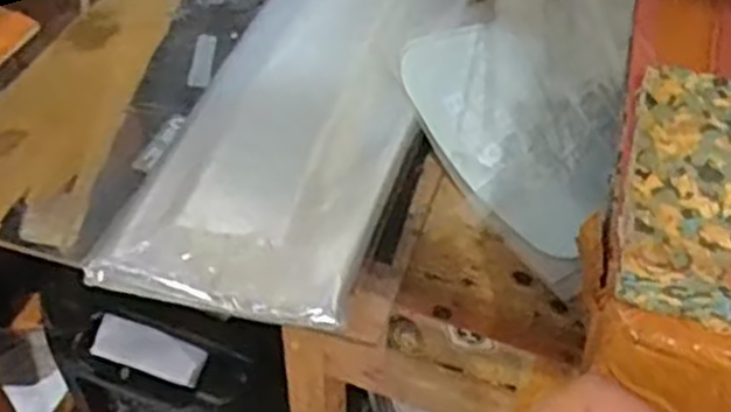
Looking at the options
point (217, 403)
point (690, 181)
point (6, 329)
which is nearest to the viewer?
point (690, 181)

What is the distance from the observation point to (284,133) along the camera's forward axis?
1.957 ft

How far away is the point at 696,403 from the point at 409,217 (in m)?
0.25

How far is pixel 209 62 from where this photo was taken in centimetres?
67.9

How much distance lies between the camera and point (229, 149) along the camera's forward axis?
1.956ft

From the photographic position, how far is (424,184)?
61.0 centimetres

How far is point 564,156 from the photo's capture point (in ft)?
2.03

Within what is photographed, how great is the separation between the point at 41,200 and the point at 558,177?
0.34 meters

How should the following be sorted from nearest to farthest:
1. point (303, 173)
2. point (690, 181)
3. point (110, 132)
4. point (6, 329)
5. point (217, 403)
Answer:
point (690, 181) → point (303, 173) → point (110, 132) → point (217, 403) → point (6, 329)

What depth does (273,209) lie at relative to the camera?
0.55 meters

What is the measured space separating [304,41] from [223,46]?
72mm

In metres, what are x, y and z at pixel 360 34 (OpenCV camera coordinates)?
(-0.004, -0.124, 0.653)

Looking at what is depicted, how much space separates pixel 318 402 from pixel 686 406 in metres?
0.40

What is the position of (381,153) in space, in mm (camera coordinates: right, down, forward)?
(11, -34, 590)

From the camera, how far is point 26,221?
0.58 metres

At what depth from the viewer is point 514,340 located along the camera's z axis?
545mm

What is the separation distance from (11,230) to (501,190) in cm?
31.4

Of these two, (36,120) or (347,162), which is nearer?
(347,162)

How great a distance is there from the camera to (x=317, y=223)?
54.8 cm

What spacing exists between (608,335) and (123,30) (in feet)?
1.55

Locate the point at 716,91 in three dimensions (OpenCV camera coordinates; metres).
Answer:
(0.174, -0.057, 0.433)

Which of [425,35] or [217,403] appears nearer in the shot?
[425,35]

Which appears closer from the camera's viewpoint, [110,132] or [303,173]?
[303,173]
